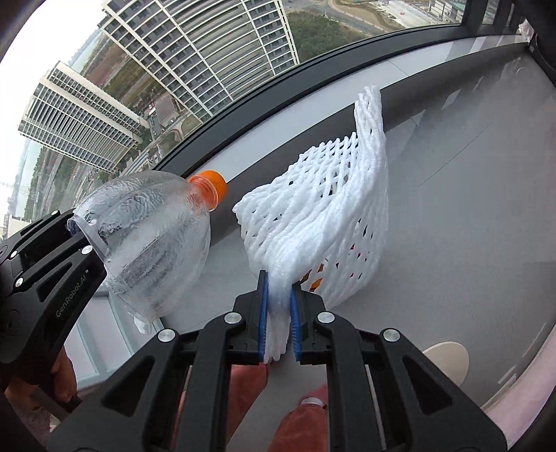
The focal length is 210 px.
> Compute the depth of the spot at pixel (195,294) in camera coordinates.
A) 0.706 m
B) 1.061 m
A)
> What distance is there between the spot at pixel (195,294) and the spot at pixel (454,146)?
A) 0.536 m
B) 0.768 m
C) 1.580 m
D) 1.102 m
D)
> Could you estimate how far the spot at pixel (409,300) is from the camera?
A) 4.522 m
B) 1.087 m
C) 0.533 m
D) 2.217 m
C)
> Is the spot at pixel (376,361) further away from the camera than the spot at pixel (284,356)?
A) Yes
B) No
B)
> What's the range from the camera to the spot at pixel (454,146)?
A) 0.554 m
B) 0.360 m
A)
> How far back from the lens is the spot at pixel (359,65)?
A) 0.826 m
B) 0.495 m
B)
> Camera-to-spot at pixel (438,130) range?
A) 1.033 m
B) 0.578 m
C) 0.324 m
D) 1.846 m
B)
